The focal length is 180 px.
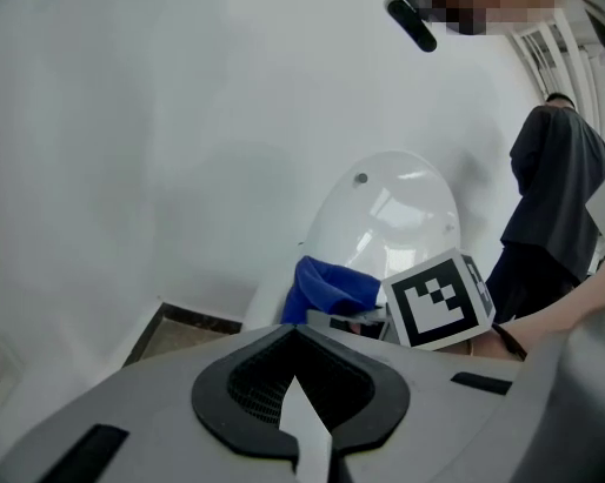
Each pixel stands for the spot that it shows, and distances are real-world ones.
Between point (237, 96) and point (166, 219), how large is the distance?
455 millimetres

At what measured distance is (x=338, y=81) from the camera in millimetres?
450

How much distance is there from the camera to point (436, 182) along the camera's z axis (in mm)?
298

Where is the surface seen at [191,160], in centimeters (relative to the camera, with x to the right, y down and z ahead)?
(-34.0, -25.2, 45.9)

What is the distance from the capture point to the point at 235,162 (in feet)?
1.605

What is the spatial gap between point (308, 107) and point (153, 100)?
1.616 feet

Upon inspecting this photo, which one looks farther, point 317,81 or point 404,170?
point 317,81

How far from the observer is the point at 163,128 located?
399 mm

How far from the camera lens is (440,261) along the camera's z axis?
0.121m

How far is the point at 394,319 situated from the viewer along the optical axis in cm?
12.8

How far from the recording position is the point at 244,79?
0.401m

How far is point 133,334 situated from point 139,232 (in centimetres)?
35.0

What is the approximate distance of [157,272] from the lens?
1.811 ft

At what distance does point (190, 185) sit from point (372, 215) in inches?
20.74

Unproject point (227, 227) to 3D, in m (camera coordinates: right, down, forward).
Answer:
(-0.244, -0.046, 0.551)

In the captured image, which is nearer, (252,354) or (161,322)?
(252,354)

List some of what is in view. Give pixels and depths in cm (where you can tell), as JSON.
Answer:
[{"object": "lid", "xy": [393, 209], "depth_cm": 29.6}, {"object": "cloth", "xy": [328, 284]}]

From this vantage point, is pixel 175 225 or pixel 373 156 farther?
pixel 175 225
